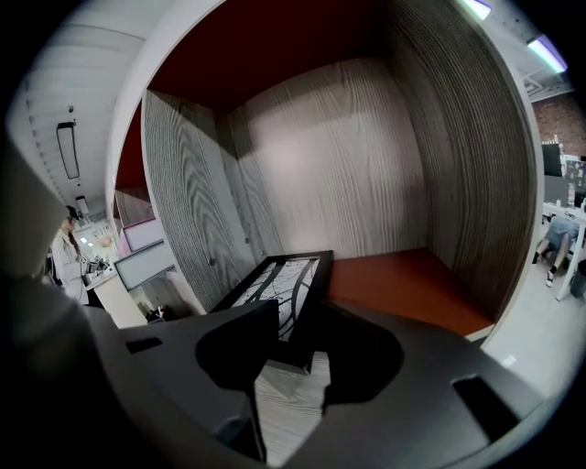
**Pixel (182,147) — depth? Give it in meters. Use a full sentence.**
The depth of pixel (182,147) is 0.109 m.

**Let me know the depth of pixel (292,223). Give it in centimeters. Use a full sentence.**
From where the picture was taken, pixel (292,223) is about 19.2 cm away.

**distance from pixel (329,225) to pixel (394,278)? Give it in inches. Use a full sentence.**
The real-world distance between pixel (329,225) and pixel (394,278) is approximately 3.9 in.

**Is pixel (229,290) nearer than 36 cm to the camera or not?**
Yes

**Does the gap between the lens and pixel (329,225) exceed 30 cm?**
No

